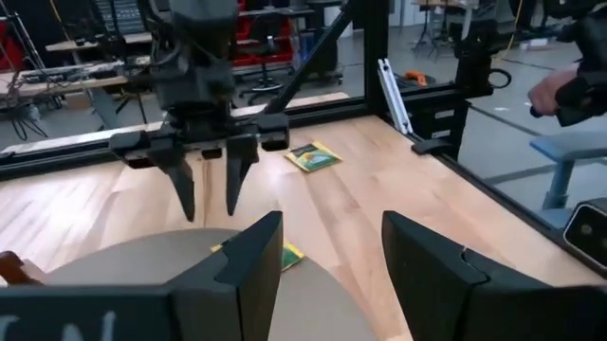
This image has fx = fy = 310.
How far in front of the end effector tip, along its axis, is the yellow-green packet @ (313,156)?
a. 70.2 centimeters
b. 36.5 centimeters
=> b.
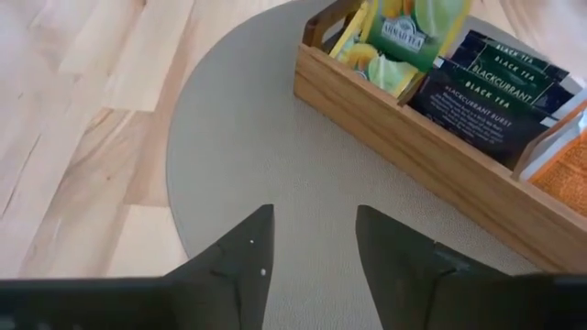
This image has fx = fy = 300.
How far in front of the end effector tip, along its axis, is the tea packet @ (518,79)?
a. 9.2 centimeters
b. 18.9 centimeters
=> a.
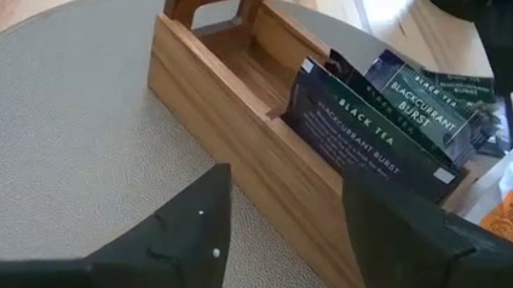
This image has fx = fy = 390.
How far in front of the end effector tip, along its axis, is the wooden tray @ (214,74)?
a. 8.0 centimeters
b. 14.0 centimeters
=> a.
